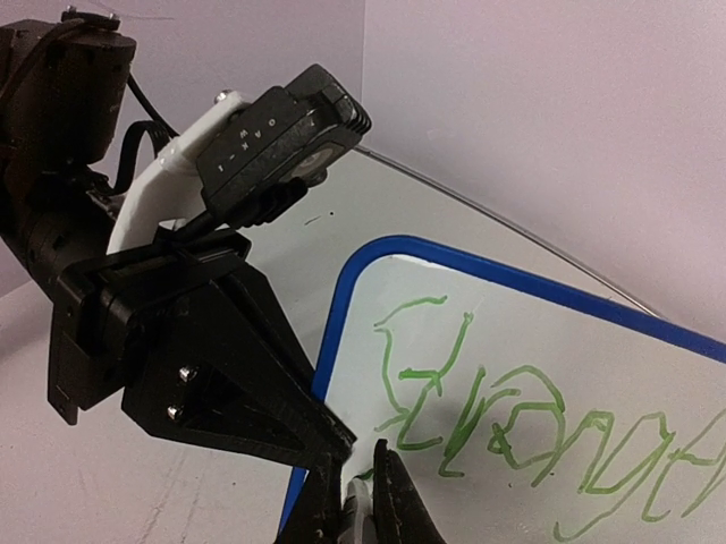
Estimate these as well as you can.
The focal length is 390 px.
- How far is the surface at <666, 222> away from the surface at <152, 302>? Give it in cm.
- 49.5 cm
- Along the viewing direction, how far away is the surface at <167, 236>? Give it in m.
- 0.135 m
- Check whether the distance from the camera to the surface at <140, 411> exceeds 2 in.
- yes
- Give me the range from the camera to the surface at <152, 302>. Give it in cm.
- 10.7 cm
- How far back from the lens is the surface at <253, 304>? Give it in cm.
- 14.2 cm
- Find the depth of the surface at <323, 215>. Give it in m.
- 0.490 m
